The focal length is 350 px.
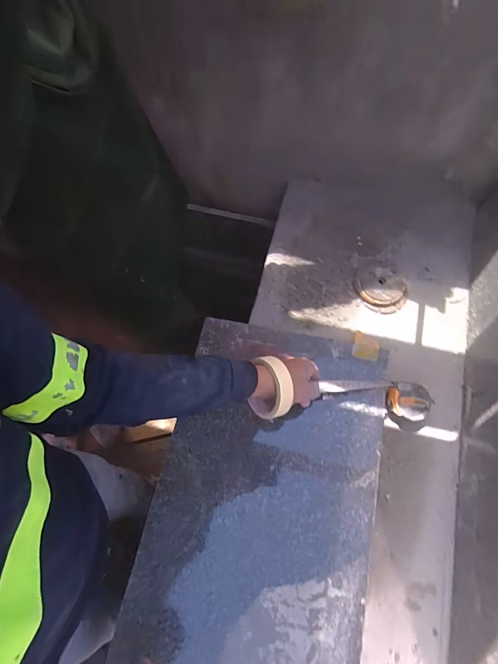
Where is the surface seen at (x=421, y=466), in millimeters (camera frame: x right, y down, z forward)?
(314, 244, 633)

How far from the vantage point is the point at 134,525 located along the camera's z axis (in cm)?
102.9

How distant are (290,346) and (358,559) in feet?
1.246

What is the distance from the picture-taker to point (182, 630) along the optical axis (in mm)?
547

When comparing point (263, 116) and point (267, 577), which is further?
point (263, 116)

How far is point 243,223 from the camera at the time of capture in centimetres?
104.7

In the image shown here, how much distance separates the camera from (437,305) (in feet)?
2.452

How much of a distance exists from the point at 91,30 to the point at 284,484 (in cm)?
69.7

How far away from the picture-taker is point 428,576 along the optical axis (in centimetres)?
57.5

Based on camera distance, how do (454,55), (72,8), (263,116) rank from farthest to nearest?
(263,116), (454,55), (72,8)

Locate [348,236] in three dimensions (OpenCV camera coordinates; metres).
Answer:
(0.240, -0.230, 0.840)

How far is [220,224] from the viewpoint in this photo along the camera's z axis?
1.071 m

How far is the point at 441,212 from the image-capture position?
31.34 inches

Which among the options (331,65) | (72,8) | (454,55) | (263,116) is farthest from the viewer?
(263,116)

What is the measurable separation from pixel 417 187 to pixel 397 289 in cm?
23.1

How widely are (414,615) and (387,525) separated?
0.129 meters

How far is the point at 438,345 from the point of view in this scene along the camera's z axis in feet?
2.335

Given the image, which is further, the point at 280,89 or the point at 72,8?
the point at 280,89

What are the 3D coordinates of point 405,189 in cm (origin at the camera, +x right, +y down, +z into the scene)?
(35.0, -31.7, 77.7)

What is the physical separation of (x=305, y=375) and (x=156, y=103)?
2.274 ft

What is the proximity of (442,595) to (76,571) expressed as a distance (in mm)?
564

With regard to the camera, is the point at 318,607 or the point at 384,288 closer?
the point at 318,607

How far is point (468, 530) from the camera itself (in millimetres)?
548
